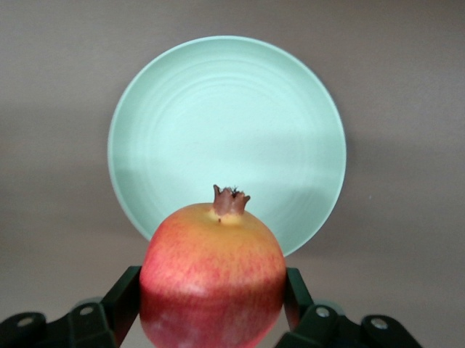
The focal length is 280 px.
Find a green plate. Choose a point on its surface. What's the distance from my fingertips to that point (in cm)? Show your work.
Where the fingertips would meet: at (215, 277), depth ~ 16.4 cm
Green plate: at (223, 112), depth ~ 27.9 cm
Forward = object depth - fingertip depth = 27.9 - 16.4 = 11.5 cm
Right of the fingertips ~ 0.0 cm
Down from the fingertips ~ -12.2 cm
Total distance = sqrt(forward**2 + right**2 + down**2) = sqrt(11.5**2 + 0.0**2 + (-12.2)**2) = 16.8 cm
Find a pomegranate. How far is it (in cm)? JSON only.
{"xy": [212, 278], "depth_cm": 11.6}
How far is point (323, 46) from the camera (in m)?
0.262
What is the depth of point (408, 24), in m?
0.254
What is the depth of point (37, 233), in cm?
33.1
